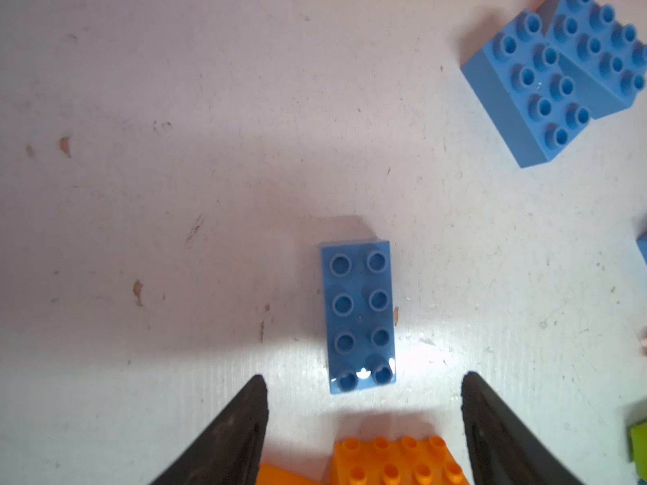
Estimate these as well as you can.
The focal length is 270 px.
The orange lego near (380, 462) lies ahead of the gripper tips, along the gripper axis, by 1.2 cm.
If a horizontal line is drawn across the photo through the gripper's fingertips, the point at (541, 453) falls below it.
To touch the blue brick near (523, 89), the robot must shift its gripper 7.9 cm to the right, 8.9 cm up and 8.4 cm forward.
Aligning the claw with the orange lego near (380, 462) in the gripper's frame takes 1.1 cm to the right and 6.9 cm down.
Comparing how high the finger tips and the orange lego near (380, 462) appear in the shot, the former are higher.
